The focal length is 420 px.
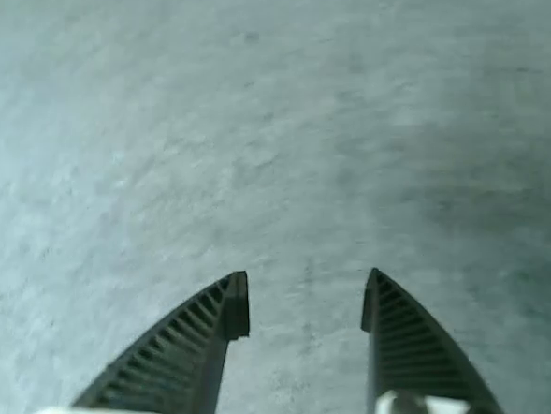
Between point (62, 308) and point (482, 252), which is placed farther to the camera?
point (62, 308)

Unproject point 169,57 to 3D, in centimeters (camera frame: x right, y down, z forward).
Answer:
(-8.0, -11.2, 32.0)

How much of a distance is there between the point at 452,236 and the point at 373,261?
49 mm

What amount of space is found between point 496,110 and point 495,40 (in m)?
0.046

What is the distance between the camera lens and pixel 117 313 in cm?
30.0

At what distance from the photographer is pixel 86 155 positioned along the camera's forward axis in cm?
32.4

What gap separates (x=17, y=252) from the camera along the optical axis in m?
0.326

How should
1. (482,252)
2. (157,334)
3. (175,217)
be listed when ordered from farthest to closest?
(175,217) > (482,252) > (157,334)

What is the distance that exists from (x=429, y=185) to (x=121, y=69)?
243 mm

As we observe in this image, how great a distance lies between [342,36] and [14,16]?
0.926 feet

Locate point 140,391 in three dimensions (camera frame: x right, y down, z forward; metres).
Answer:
(-0.027, 0.037, 0.084)

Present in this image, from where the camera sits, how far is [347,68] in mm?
286

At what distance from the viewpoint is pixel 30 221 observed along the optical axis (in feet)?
1.073

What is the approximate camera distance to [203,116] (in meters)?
0.306

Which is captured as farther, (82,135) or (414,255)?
(82,135)

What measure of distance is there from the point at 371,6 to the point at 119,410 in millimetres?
289

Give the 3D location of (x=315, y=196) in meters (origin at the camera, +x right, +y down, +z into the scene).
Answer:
(0.027, -0.007, 0.279)

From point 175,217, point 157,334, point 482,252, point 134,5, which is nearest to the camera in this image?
point 157,334

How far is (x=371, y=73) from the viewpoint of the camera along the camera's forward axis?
0.283 metres

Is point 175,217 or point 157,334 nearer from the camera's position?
point 157,334

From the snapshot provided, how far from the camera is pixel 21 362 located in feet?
1.021

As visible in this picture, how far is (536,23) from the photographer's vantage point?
0.264m

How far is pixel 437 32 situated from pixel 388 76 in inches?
1.62
